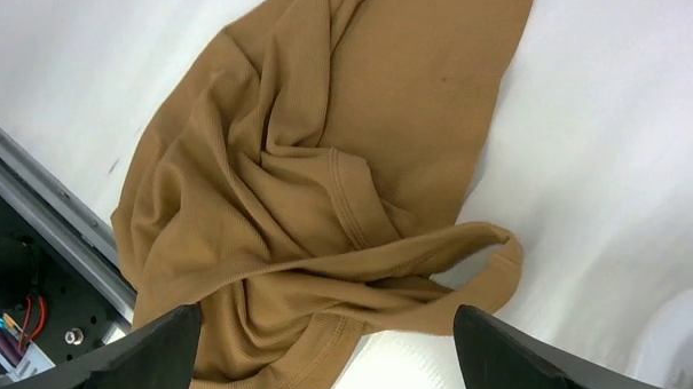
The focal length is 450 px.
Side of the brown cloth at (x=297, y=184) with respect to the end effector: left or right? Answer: left
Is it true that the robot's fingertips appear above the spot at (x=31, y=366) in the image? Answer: yes
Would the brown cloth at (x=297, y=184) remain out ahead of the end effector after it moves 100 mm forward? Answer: yes
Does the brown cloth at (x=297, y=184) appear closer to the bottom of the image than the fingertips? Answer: no
